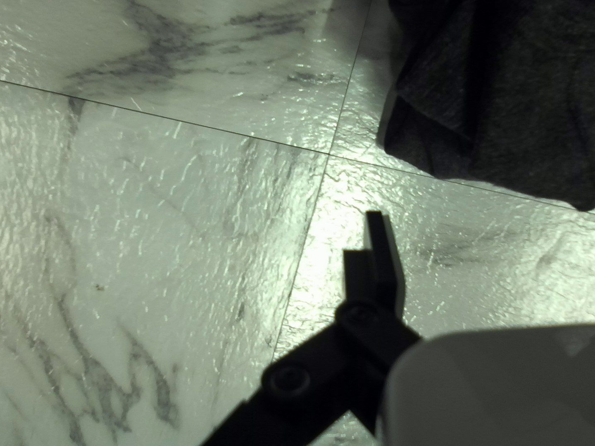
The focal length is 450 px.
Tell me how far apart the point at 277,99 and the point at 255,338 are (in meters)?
0.151

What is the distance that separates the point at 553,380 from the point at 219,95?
0.669 feet

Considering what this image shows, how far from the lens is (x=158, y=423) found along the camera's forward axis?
0.293 meters

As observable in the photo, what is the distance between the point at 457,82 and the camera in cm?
21.0

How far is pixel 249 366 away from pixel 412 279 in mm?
127

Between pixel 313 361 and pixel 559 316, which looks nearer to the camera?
pixel 313 361

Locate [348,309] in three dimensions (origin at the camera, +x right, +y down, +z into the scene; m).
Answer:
(0.012, 0.020, 0.103)

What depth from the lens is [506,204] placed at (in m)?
0.311

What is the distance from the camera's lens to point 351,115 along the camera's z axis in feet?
0.836

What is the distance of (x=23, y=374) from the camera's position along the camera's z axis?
25.6cm

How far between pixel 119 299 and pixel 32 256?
4.8 cm

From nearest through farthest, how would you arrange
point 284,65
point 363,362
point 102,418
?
point 363,362 → point 284,65 → point 102,418

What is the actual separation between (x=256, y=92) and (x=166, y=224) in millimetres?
86

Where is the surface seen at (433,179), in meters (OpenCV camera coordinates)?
(0.089, -0.029, 0.286)

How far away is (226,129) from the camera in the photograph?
23.8 cm

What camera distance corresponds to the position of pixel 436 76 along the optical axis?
209 millimetres

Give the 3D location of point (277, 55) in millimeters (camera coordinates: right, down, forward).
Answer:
(-10, -86, 232)

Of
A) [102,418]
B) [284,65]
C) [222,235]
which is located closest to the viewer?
[284,65]

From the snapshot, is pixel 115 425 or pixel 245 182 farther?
pixel 115 425

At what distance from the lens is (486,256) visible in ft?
1.059

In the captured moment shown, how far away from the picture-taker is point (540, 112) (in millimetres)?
217

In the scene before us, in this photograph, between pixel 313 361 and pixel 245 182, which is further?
pixel 245 182

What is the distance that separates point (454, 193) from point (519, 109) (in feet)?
0.291
